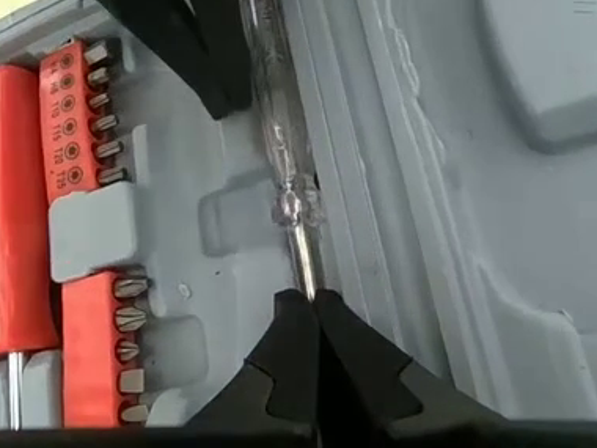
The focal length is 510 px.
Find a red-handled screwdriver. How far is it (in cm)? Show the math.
Location: (7, 219)
Edge pixels: (1, 66), (21, 413)
Size in the image = sqrt((21 - 1)^2 + (413 - 66)^2) = 348 px
Physical size ≈ 10.7 cm
Distance = focal length * physical size / size in the image = 510 * 10.7 / 348 = 15.7 cm
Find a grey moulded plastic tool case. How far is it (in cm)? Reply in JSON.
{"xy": [586, 233], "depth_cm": 11.7}
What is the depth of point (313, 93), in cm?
12.6
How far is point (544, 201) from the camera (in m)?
0.12
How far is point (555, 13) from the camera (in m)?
0.12
